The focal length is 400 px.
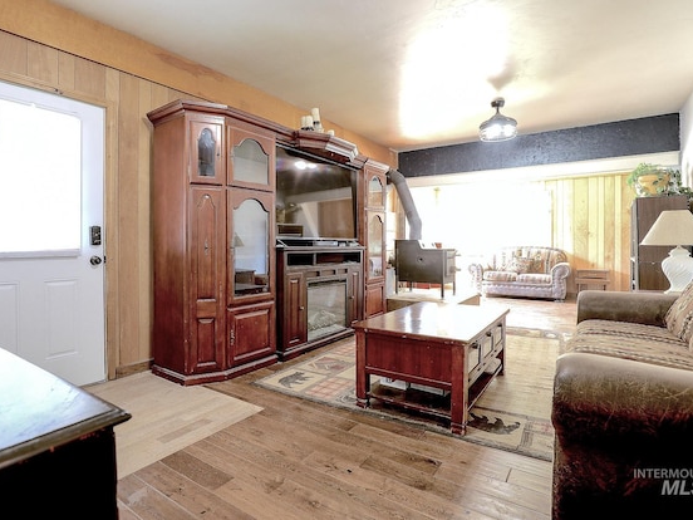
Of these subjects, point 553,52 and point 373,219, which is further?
point 373,219

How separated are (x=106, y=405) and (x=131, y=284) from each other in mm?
2617

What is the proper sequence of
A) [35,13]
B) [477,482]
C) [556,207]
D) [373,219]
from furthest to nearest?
[556,207] > [373,219] > [35,13] > [477,482]

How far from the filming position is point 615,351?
1.79 metres

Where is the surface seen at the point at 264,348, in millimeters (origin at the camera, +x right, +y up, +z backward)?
(-651, -697, -3162)

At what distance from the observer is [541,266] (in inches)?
280

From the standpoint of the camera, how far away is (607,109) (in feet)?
15.9

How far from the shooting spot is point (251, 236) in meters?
3.12

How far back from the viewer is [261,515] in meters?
1.42

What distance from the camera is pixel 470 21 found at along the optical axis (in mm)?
2842

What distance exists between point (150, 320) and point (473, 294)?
416cm

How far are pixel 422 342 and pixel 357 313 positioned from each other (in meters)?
2.12

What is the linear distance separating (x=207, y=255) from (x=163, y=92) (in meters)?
1.41

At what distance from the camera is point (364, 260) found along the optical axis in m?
4.39

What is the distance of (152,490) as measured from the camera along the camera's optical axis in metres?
1.55

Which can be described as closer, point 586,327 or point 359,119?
point 586,327

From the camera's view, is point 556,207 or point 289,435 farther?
point 556,207

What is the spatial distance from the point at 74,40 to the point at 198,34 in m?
0.81

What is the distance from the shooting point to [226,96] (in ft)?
12.1

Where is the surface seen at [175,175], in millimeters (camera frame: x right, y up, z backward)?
(-1203, 594, -2795)

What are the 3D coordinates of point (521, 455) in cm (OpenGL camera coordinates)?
(79, -88, -184)

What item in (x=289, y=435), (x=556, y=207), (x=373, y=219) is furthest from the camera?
(x=556, y=207)

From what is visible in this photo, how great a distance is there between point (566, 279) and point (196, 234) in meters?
6.46
